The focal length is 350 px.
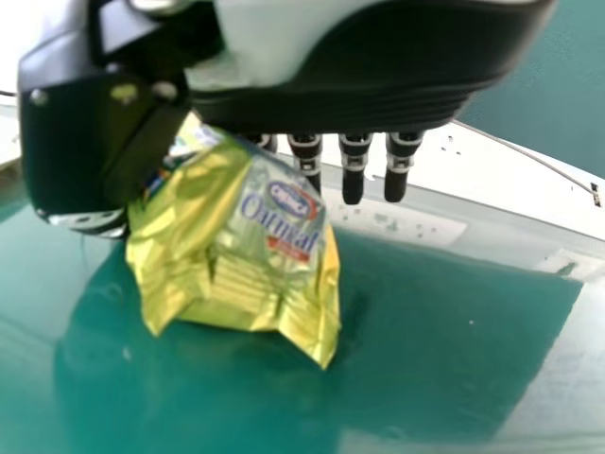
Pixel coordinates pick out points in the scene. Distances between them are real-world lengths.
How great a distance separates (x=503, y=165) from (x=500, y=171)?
0.015 metres

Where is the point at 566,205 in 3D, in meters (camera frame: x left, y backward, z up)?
(-0.369, -0.466, 0.033)

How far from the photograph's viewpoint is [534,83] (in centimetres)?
48.2

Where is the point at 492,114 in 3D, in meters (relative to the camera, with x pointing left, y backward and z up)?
(-0.266, -0.508, 0.177)

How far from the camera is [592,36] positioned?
435 mm

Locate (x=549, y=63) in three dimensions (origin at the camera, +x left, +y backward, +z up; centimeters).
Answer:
(-36.2, -46.6, 26.1)

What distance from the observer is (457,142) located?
0.462 metres

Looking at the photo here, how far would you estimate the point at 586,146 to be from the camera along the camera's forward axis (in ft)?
1.727

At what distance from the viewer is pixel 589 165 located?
54.5cm

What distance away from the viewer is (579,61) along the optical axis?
45.8 cm

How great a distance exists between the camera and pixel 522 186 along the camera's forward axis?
46.2 centimetres

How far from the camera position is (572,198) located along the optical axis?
477mm

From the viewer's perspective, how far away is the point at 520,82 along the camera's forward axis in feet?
1.583
